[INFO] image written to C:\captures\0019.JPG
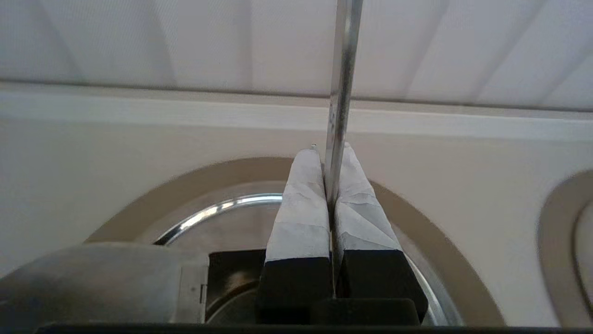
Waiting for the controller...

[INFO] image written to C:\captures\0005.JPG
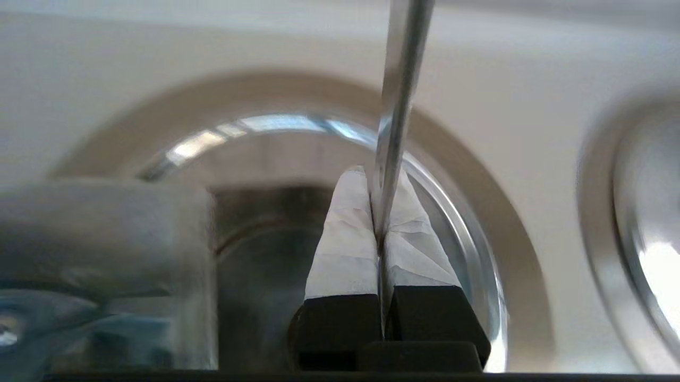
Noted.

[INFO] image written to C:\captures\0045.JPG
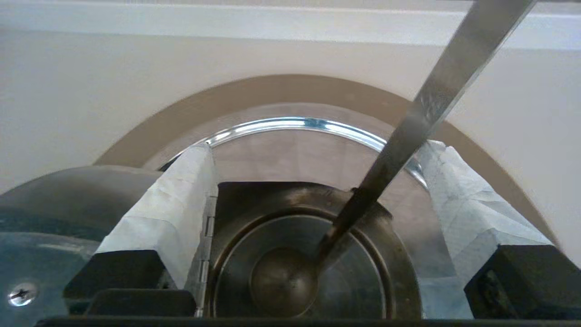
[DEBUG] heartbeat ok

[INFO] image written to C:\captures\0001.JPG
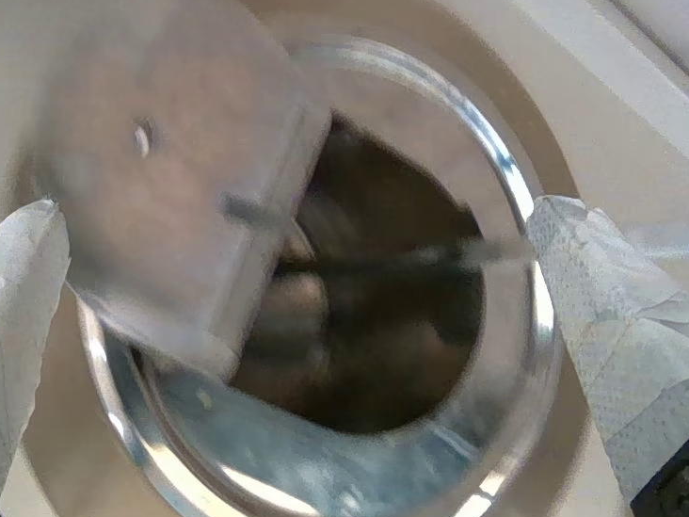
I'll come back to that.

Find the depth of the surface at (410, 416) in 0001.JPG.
11.6 inches
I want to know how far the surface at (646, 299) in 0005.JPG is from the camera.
8.9 inches
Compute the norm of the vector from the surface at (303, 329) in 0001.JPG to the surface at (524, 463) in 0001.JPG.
5.3 inches
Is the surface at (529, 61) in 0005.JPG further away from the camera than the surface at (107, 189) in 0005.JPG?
yes
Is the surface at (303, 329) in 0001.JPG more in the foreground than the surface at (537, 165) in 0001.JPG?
yes
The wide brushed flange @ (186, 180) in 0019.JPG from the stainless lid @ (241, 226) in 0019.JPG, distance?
2.6 inches
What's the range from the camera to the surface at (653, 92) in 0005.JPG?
11.6 inches
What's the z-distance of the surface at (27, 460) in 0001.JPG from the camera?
8.3 inches
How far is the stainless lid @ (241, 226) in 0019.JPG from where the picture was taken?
9.3 inches
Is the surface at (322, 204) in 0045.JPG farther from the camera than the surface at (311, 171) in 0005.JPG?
no
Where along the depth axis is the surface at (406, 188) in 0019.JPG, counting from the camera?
10.6 inches
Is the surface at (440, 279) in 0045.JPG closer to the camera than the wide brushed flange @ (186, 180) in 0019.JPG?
yes
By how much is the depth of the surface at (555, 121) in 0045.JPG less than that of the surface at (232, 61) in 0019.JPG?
3.7 inches
